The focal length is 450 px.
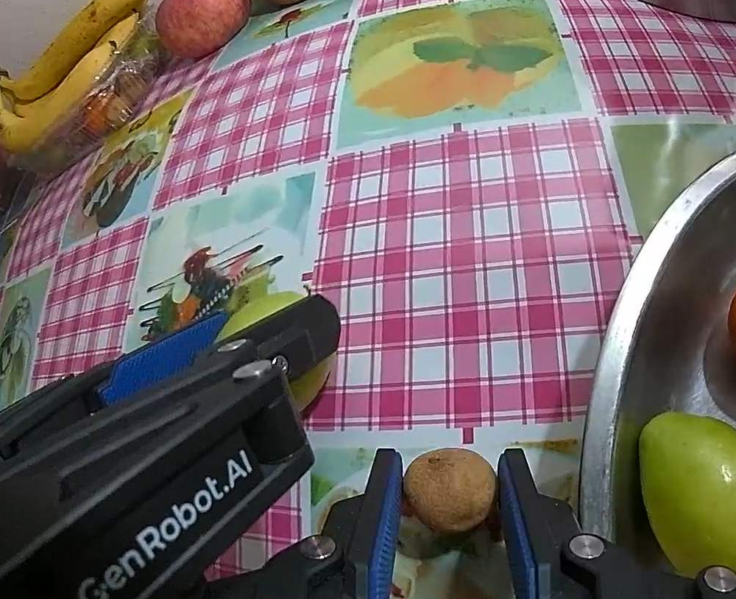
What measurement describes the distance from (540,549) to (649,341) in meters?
0.07

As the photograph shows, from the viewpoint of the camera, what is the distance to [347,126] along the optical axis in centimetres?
21.3

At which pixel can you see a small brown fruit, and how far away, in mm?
(451, 491), 107 mm

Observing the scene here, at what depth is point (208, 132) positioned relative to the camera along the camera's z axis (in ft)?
0.86

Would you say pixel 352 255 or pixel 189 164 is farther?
pixel 189 164

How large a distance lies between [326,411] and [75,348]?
19.5 centimetres

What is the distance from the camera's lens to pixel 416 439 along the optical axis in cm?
14.5

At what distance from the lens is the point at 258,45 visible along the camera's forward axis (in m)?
0.29

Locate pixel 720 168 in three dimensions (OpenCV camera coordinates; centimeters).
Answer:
(10.6, -4.5, 10.5)

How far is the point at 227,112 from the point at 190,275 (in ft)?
0.37

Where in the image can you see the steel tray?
[624,298]

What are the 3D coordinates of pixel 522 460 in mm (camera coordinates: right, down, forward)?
(39, 41, 104)

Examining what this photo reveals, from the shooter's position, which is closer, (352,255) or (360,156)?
(352,255)

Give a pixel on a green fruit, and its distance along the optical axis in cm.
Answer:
(710, 504), 7.6 cm

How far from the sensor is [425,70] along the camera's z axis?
209 mm

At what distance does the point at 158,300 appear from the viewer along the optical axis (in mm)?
223

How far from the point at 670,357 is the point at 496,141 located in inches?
4.49

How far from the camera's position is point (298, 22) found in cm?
28.8

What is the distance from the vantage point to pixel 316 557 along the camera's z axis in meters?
0.07

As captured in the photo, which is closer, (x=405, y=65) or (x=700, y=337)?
(x=700, y=337)
